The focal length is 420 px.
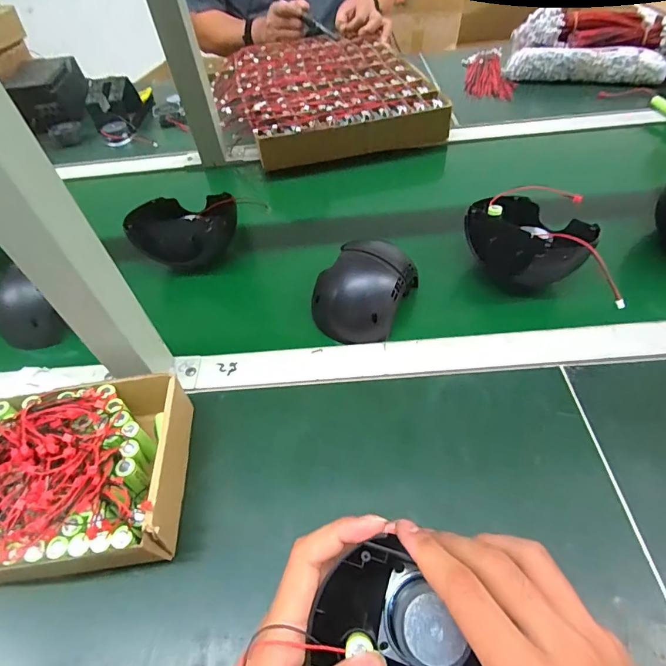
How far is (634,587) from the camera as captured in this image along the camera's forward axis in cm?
28.6

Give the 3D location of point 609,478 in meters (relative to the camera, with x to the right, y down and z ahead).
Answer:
(0.217, 0.114, 0.333)

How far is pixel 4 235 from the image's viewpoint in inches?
11.02

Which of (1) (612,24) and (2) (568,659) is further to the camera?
(1) (612,24)

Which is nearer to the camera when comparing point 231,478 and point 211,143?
point 231,478

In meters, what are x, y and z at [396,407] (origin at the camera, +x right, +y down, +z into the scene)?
(0.058, 0.069, 0.389)

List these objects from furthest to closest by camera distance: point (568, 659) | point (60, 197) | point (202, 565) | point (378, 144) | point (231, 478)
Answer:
1. point (378, 144)
2. point (231, 478)
3. point (202, 565)
4. point (60, 197)
5. point (568, 659)

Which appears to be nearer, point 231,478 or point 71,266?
point 71,266

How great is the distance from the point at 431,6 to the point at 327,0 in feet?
2.524

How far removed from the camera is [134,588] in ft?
1.011

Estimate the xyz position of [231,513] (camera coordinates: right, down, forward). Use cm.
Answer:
(-8.1, 14.3, 33.8)

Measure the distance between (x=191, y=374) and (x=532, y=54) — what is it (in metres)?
0.843

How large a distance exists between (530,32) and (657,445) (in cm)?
85.3

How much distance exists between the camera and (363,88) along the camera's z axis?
2.378 ft

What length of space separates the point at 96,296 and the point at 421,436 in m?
0.289

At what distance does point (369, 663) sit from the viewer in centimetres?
20.5

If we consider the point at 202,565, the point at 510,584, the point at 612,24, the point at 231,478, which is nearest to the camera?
the point at 510,584

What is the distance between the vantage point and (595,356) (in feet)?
1.316

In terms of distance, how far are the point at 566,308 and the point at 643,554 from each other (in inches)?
12.16

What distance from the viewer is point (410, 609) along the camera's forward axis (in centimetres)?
23.9

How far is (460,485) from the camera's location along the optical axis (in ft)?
1.111

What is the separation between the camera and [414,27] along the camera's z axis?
5.341 ft

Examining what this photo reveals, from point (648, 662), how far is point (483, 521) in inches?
4.64
